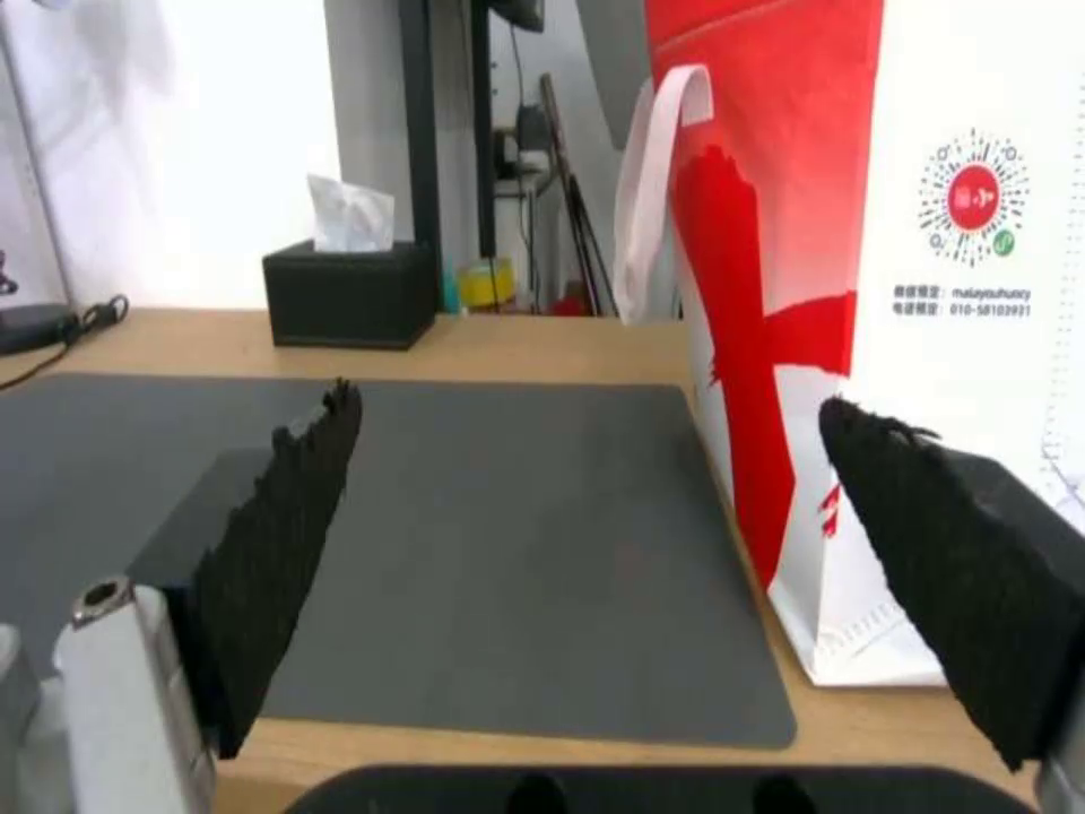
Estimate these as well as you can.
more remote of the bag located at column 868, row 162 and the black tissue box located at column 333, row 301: black tissue box
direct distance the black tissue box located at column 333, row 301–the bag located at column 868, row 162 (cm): 64.4
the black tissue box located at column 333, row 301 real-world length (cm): 22.8
